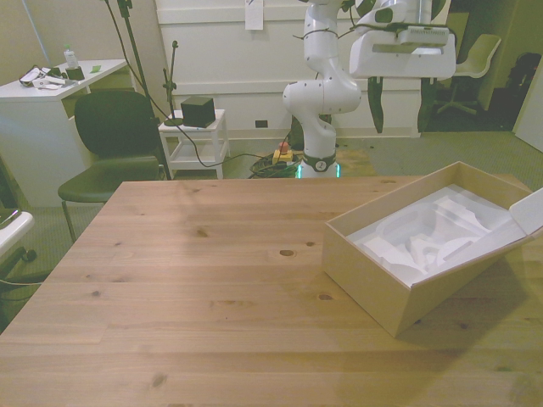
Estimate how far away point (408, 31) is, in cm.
58.0
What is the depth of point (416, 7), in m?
0.56
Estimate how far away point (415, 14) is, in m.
0.56
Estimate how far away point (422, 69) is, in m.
0.61
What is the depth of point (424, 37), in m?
0.60
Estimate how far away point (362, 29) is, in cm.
58.7
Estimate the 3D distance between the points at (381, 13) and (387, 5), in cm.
4.0
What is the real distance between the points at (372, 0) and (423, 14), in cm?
11.3
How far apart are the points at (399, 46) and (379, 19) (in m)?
0.06
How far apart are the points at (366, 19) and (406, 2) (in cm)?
7.0
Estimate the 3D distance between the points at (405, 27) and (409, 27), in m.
0.006
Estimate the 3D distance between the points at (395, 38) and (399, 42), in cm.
1.0
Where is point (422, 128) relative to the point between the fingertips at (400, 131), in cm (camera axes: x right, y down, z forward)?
4.0, -0.4, -0.5
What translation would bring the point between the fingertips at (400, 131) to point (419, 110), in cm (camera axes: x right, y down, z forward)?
3.8, -3.9, 0.1
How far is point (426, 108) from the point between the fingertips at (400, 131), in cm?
6.2
